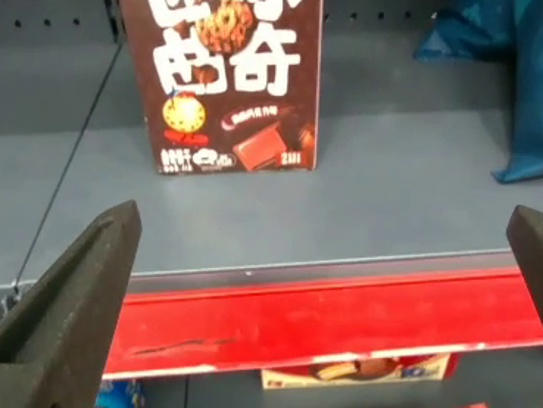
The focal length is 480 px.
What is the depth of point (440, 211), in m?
0.246
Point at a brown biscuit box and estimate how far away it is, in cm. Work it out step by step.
Location: (222, 22)
Edge pixels: (137, 71), (318, 71)
Apparent size = 318 - 137 = 181 px
Actual size: about 8.7 cm
Depth = focal length * actual size / apparent size = 480 * 8.7 / 181 = 23.1 cm
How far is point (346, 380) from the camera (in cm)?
65.2
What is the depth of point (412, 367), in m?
0.629
